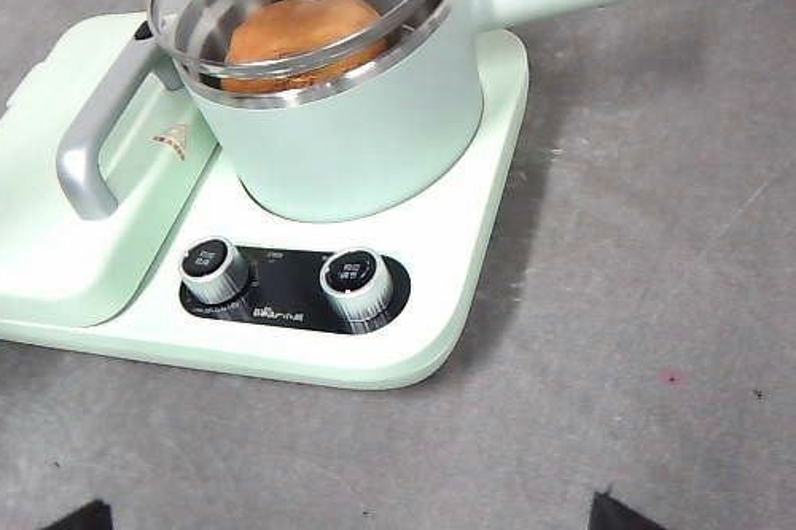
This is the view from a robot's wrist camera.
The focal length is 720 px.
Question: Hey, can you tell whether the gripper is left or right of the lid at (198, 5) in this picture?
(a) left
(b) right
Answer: (b) right

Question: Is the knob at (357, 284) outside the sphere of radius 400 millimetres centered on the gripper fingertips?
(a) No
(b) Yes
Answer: (a) No

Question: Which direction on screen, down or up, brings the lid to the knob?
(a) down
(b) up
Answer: (a) down

